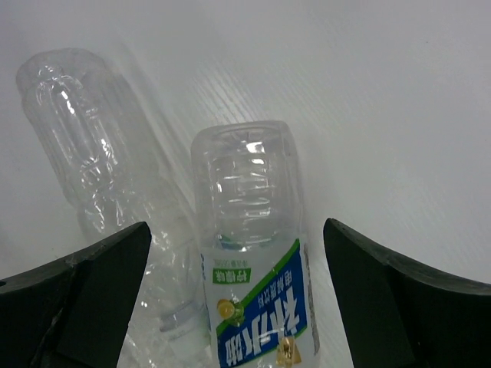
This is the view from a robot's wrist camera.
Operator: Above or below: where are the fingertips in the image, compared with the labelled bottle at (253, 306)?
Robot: Above
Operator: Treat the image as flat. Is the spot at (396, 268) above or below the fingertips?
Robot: Below
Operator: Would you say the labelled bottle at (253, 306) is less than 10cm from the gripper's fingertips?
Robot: Yes
